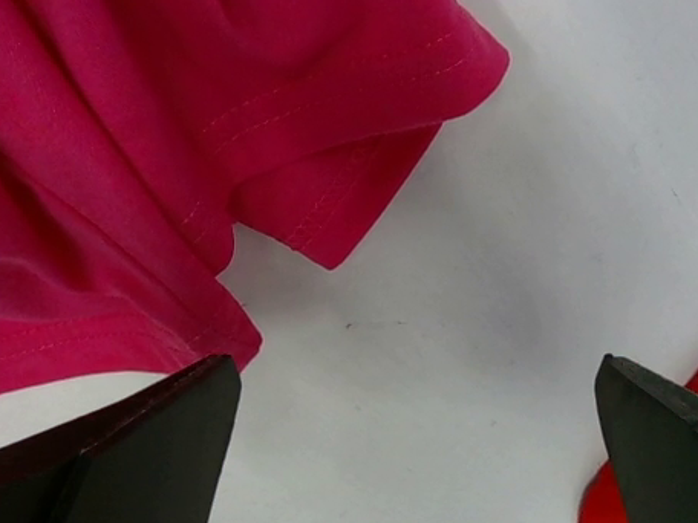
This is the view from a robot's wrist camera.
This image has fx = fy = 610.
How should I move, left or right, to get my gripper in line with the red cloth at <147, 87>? left
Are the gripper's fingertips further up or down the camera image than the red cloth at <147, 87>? down
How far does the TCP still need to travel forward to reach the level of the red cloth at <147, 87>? 0.044m
